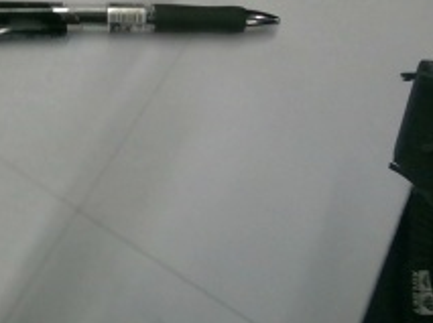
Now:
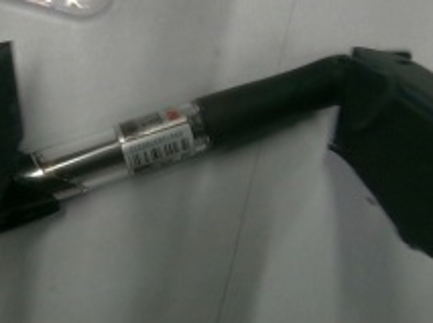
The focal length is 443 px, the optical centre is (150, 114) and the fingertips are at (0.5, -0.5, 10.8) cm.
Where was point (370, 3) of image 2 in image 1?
out of view
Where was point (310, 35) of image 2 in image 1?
[230, 1]
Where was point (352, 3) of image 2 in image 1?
out of view
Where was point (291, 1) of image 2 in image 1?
out of view
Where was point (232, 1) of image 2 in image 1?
out of view
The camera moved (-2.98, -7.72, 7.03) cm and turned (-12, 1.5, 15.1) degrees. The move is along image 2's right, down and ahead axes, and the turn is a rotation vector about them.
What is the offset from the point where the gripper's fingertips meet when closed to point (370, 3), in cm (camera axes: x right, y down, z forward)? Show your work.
In image 1: out of view, so can't triangulate
Depth ≈ 11.6 cm
Right of the camera = (x - centre x) * depth / focal length = (370 - 150) * 11.6 / 443 = 5.8 cm
Down from the camera = (y - centre y) * depth / focal length = (3 - 114) * 11.6 / 443 = -2.9 cm
Offset = (right, down, depth) - fingertips = (5.8, -2.9, 11.6) - (0.5, -0.5, 10.8) = (5.3, -2.4, 0.8) cm
Between the fingers? no
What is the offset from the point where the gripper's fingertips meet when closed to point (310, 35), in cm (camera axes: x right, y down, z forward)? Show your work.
In image 1: (230, 1)
Lens distortion: small
Without the rotation = (230, 1) rotated by (12, -1.5, -15.1) degrees = (177, -121)
Shift in y = -121 - 35 = -156 px
Pixels from centre = -121 - 114 = -235 px
Depth = (focal length * move down - pixels from centre * move ahead) / shift = (443 * (-7.72) - (-235) * 7.03) / (-156) = (-3419.96 - (-1652.05)) / (-156) = -1767.91 / (-156) = 11.3 cm
Right of the camera = (x - centre x) * depth / focal length = (310 - 150) * 11.3 / 443 = 4.1 cm
Down from the camera = (y - centre y) * depth / focal length = (35 - 114) * 11.3 / 443 = -2.0 cm
Offset = (right, down, depth) - fingertips = (4.1, -2.0, 11.3) - (0.5, -0.5, 10.8) = (3.6, -1.5, 0.5) cm
Between the fingers? maybe
